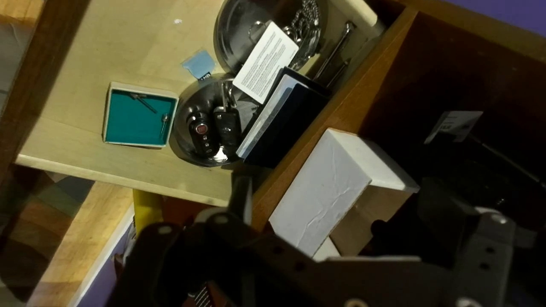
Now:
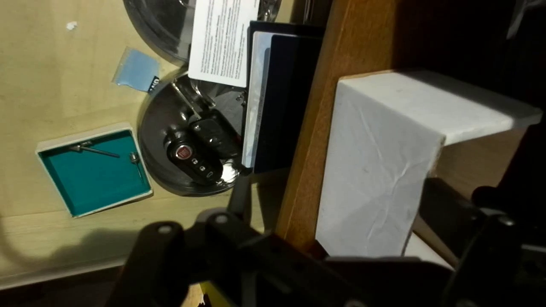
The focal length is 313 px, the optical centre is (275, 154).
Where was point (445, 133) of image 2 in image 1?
[372, 178]
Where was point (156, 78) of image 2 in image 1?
[208, 73]
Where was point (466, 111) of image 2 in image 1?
[385, 172]
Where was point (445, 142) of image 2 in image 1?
[370, 183]
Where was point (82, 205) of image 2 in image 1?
[113, 136]
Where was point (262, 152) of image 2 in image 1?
[255, 151]
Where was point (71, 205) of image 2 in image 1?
[106, 132]
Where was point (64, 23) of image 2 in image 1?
[174, 18]
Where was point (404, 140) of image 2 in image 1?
[351, 175]
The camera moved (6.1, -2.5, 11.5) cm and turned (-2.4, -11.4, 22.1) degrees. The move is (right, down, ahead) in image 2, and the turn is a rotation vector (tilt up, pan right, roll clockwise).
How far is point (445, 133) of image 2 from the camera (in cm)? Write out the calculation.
Match in image 1: (372, 178)
Lens distortion: small
Without the rotation = (372, 178) rotated by (2.4, 11.4, -22.1) degrees = (444, 112)
Parallax in y = 112 - 133 = -21 px
Pixels from centre = 112 - 154 = -42 px
Depth = (focal length · move down - pixels from centre · move ahead) / parallax = (313 · (-2.5) - (-42) · 11.5) / (-21) = (-782.5 - (-483)) / (-21) = -299.5 / (-21) = 14.3 cm
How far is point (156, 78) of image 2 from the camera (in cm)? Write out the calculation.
Match in image 1: (208, 73)
Lens distortion: small
Without the rotation = (208, 73) rotated by (2.4, 11.4, -22.1) degrees = (242, 81)
Parallax in x = 242 - 156 = 86 px
Pixels from centre = 242 - 275 = -33 px
Depth = (focal length · move right - pixels from centre · move ahead) / parallax = (313 · 6.1 - (-33) · 11.5) / 86 = (1909.3 - (-379.5)) / 86 = 2288.8 / 86 = 26.6 cm
